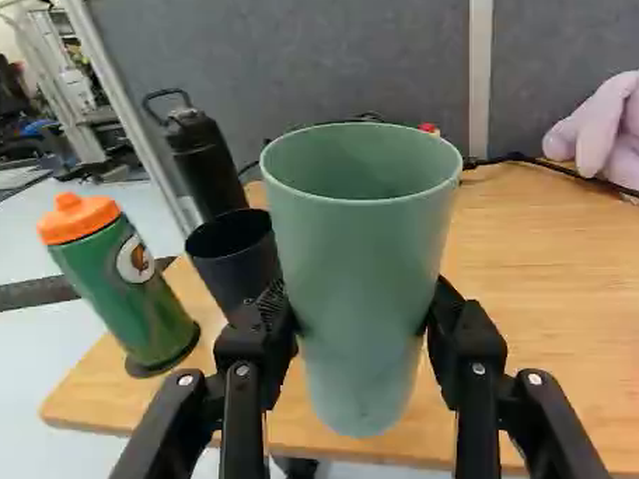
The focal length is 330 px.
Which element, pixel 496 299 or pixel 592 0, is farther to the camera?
pixel 592 0

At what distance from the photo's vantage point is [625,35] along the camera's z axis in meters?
0.519

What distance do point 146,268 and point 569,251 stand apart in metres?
0.531

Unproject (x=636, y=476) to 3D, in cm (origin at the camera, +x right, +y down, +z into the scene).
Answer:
(24.2, 18.3, 22.7)

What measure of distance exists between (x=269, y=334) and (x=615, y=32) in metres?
0.795

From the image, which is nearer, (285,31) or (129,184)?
(285,31)

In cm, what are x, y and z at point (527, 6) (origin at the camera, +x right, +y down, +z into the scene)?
(37.6, -42.5, 54.0)

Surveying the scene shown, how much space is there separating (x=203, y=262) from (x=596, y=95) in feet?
1.991

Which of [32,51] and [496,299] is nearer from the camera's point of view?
[496,299]

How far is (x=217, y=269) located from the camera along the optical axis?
308mm

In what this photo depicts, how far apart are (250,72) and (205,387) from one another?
769 mm

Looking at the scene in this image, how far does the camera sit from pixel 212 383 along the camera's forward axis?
13.5 centimetres

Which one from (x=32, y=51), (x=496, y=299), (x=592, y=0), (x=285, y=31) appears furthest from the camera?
(x=32, y=51)

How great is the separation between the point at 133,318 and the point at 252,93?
1.907ft

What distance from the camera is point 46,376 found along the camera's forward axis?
4.751 ft

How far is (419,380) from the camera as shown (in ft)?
1.095

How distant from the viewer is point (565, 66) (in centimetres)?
57.4

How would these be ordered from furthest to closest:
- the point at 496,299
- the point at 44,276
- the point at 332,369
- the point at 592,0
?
the point at 44,276 > the point at 592,0 > the point at 496,299 > the point at 332,369

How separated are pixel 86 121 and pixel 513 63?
3.450 m

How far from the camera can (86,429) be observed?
400mm

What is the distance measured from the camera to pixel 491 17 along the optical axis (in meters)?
0.566

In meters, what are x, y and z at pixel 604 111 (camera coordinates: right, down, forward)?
(0.425, -0.192, 0.436)

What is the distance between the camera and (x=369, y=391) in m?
0.164
